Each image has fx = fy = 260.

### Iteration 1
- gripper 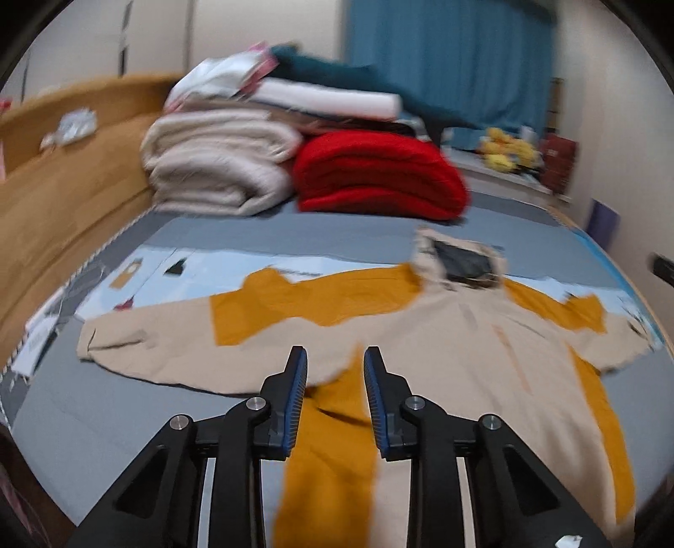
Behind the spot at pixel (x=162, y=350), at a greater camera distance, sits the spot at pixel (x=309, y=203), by 41.6 cm.
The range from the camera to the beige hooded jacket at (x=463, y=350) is 37.6 cm.
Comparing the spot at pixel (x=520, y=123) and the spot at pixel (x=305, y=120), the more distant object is the spot at pixel (x=520, y=123).
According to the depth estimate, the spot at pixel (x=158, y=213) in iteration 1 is 79.6 cm from the camera.

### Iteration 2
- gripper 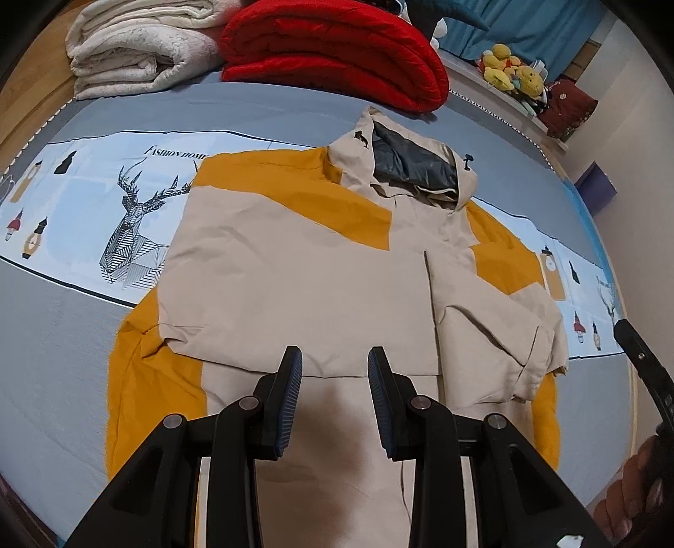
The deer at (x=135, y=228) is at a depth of 25.2 cm.
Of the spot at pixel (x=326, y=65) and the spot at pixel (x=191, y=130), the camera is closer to the spot at pixel (x=191, y=130).
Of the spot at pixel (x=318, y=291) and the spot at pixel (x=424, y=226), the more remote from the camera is the spot at pixel (x=424, y=226).
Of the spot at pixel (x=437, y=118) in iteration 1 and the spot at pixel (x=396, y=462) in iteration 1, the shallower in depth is the spot at pixel (x=396, y=462) in iteration 1.
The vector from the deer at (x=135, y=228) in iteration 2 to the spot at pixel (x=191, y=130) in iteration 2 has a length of 22.2 cm.
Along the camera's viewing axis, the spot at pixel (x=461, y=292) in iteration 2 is 27.8 cm out.
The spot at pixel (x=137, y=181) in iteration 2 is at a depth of 27.8 cm.
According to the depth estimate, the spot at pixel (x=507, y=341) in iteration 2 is 26.6 cm from the camera.
